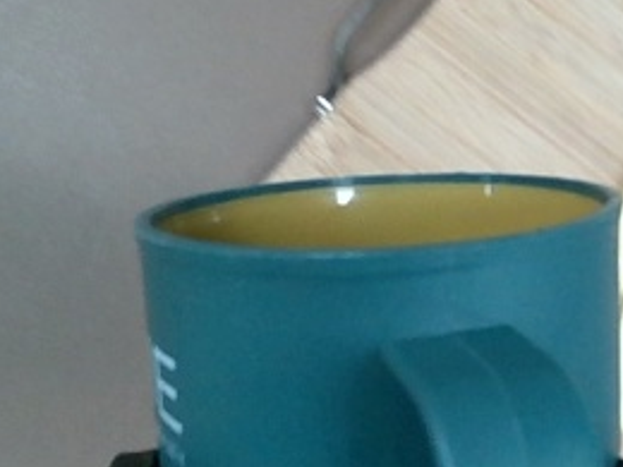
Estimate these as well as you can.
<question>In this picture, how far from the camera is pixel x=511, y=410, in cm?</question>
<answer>Maybe 10.8cm.</answer>
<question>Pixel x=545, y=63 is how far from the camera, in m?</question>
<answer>About 0.370m from the camera.</answer>
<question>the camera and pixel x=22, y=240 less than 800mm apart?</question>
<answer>yes</answer>
